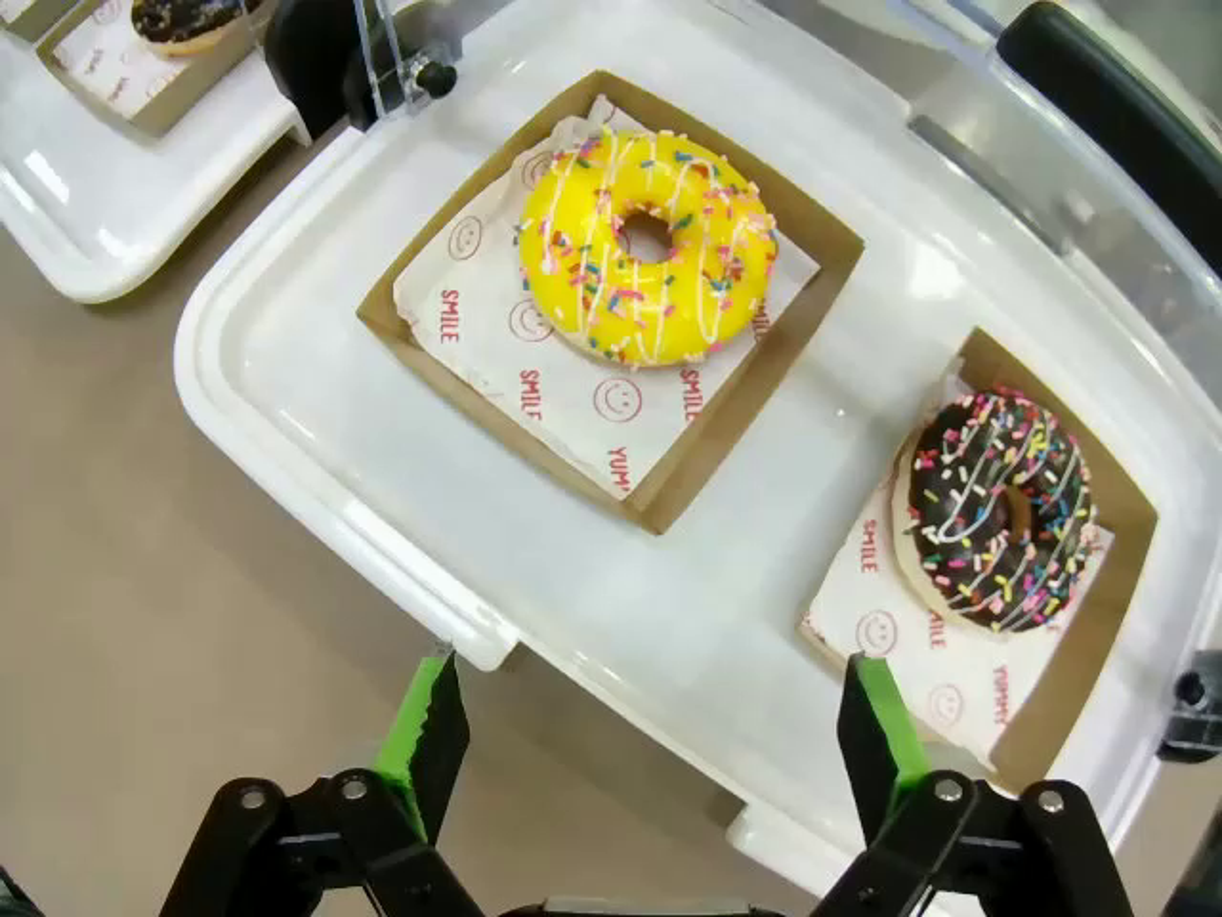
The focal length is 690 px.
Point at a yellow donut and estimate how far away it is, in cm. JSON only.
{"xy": [634, 314], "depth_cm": 22.9}
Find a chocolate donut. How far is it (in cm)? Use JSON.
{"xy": [990, 501], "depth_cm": 22.2}
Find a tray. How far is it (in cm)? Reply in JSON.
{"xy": [684, 639], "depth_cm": 24.4}
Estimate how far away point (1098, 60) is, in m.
0.070
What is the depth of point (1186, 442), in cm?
28.4
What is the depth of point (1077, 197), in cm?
26.2
